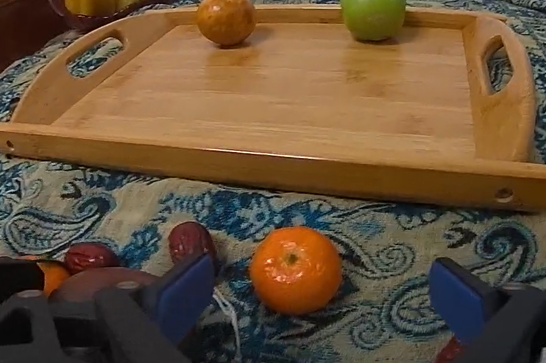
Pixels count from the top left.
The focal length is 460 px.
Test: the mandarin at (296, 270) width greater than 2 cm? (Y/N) Y
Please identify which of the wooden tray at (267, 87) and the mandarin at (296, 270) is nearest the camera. the mandarin
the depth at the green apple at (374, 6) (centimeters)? around 35.4 cm
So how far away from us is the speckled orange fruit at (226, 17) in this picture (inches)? around 14.5 in
